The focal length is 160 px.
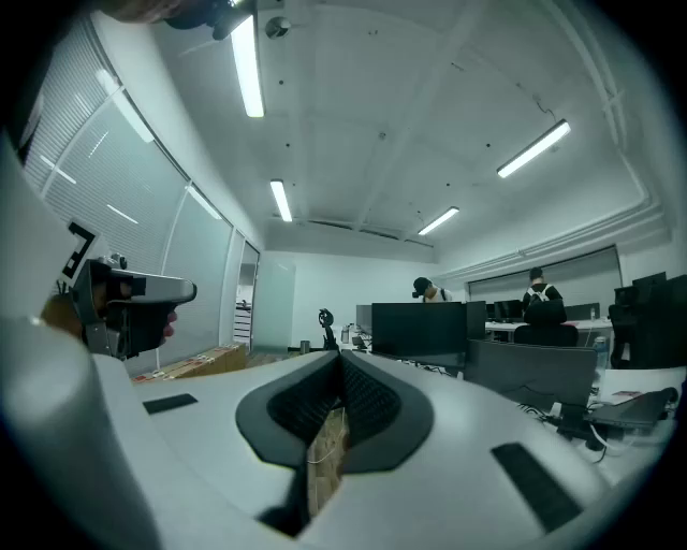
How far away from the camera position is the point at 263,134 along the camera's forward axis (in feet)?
6.29

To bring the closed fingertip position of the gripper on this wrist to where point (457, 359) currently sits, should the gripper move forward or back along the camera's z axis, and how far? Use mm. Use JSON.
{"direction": "forward", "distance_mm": 591}

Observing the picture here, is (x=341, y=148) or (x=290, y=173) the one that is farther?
(x=290, y=173)

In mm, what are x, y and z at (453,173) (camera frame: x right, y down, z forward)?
(1958, -1754, 2274)

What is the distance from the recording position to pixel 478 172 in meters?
2.06

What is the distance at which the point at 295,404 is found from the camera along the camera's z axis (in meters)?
0.06

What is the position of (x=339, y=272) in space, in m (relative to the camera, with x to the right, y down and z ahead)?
(-0.081, -0.006, 4.222)

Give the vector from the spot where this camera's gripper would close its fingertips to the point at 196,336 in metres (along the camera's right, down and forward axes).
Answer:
(-1.852, 0.766, 1.463)

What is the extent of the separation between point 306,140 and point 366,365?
9.753 ft

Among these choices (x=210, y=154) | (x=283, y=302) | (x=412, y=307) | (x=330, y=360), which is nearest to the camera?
(x=330, y=360)

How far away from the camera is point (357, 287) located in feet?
13.75

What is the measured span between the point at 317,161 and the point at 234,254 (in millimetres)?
2214

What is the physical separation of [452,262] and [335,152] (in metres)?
3.98

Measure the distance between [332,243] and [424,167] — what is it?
9.403 ft

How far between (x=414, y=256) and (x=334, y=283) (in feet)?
8.56

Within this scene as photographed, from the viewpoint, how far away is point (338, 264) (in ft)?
14.01

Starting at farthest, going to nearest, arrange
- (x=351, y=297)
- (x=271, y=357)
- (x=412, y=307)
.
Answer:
1. (x=351, y=297)
2. (x=271, y=357)
3. (x=412, y=307)

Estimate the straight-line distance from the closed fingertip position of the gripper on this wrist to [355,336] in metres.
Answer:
2.22

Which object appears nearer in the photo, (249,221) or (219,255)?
(219,255)

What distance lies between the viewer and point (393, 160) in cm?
219.8

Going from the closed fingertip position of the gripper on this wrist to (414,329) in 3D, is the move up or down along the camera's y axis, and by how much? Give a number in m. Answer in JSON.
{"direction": "down", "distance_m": 0.291}

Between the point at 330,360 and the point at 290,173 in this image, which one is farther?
the point at 290,173

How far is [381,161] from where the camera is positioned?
239.7cm

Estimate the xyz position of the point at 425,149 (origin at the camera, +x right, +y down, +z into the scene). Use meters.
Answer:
(1.280, -1.898, 1.991)

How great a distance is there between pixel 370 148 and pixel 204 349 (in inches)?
151.53

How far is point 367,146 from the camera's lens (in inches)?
85.11

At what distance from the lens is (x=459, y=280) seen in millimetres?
3771
